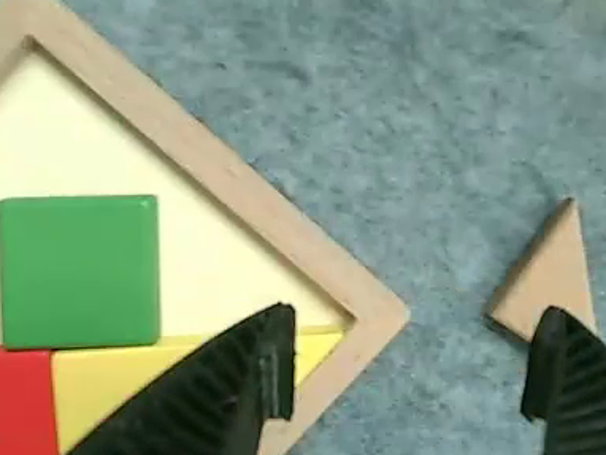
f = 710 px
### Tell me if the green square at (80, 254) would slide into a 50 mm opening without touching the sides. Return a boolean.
true

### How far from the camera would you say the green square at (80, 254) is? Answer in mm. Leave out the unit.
165

